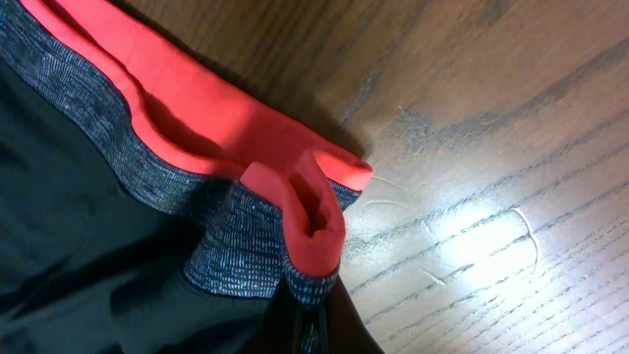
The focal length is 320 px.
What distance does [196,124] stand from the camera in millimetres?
155

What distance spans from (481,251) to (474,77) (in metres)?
0.08

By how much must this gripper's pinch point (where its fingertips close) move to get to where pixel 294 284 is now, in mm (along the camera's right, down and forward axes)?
(-4, -8, -16)

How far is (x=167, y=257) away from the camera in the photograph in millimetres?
180

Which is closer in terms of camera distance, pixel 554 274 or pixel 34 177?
pixel 554 274

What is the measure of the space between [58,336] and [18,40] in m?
0.19

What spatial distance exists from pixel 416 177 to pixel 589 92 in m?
0.07

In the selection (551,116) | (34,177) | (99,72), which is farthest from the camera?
(34,177)

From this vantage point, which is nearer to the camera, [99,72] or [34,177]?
[99,72]

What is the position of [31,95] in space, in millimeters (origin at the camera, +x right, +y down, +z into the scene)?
(-144, -41, 162)

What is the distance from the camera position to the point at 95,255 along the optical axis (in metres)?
0.19

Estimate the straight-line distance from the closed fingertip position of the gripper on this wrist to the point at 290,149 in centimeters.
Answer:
7.0

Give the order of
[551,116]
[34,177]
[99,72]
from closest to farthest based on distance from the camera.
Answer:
[551,116] → [99,72] → [34,177]

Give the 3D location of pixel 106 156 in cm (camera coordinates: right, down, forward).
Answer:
(-10.8, -1.0, 16.6)

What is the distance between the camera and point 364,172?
141 mm

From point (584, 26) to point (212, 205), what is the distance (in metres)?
0.17

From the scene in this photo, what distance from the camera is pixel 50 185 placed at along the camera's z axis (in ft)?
0.59

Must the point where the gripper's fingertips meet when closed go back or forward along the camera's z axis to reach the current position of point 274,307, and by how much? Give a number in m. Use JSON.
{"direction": "back", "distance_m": 0.022}

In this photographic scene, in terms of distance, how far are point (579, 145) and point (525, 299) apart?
79 mm

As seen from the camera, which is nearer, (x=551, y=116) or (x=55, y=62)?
(x=551, y=116)

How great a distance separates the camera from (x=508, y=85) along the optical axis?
0.414 feet

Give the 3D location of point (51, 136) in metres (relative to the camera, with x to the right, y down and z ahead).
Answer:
(-0.139, -0.021, 0.168)

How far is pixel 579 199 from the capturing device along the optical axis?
0.14 m

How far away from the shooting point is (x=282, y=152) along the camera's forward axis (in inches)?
5.83

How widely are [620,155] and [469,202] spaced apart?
0.193ft

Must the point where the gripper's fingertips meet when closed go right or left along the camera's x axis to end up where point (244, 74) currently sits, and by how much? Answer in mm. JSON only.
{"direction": "left", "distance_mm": 30}

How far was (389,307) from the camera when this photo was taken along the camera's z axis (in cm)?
17.4
